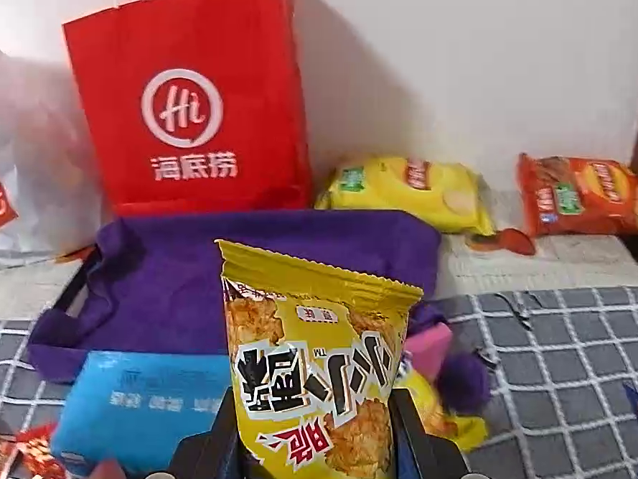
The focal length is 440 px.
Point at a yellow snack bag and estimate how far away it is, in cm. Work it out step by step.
Pixel: (438, 192)
Edge pixels: (330, 183), (482, 201)
Size in pixels = √((482 - 330)² + (201 - 183)²) = 153 px
Physical size ≈ 16.7 cm
Distance = focal length · physical size / size in pixels = 440 · 16.7 / 153 = 48.0 cm
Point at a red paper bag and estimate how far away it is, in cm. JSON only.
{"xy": [187, 79], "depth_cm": 37.0}
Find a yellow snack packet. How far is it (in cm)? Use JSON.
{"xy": [315, 335], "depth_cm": 9.5}
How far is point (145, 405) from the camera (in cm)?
24.5
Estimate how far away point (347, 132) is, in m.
0.511
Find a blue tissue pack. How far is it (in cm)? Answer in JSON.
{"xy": [131, 406], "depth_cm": 24.4}
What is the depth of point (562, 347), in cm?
32.6
